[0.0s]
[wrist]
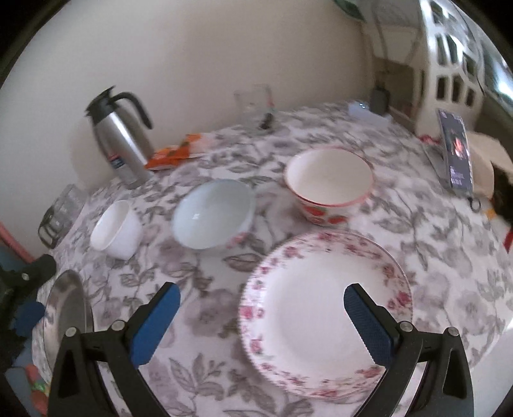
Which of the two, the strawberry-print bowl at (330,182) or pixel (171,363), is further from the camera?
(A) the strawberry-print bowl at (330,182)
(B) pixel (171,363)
A
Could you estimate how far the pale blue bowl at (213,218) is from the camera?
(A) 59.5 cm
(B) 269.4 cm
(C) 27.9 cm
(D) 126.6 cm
C
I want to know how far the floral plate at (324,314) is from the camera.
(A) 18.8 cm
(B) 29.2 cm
A
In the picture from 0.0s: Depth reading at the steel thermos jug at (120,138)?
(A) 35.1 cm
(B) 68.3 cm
A
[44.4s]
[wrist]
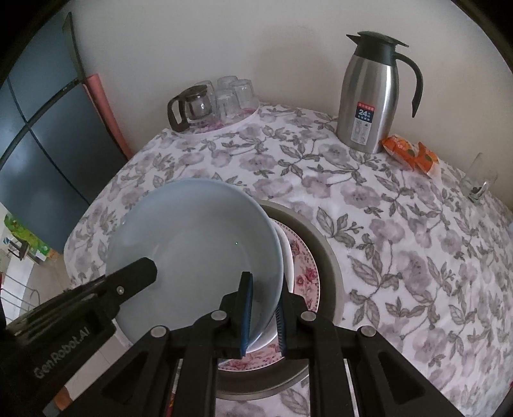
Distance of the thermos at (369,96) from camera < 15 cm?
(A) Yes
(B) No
B
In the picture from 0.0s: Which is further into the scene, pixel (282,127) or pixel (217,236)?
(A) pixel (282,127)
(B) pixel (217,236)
A
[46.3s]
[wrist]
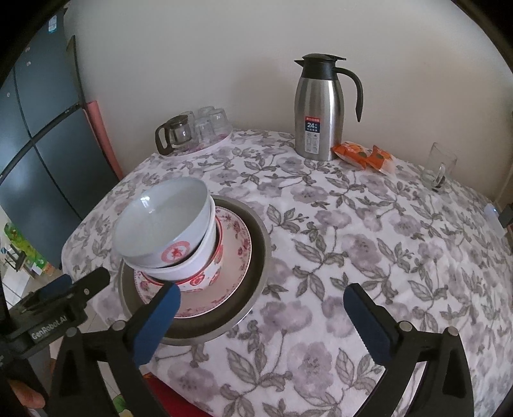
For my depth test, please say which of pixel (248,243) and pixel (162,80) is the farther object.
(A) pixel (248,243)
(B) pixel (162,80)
B
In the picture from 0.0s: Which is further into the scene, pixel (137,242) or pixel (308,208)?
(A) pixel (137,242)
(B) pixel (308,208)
A
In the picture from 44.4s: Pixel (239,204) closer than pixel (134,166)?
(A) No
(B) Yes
B
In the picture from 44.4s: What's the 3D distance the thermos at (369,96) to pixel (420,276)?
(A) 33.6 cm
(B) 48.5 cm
A
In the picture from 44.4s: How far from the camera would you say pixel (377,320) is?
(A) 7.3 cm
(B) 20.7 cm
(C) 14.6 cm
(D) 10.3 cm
B
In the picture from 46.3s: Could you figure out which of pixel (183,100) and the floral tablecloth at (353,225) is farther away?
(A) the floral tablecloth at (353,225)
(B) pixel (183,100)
B
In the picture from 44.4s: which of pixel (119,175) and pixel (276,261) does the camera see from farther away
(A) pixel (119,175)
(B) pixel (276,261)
A
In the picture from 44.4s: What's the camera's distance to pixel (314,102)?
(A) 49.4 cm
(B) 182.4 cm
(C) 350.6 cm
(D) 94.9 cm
A
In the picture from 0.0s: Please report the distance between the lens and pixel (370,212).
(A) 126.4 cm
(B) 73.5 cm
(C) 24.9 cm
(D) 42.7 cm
C
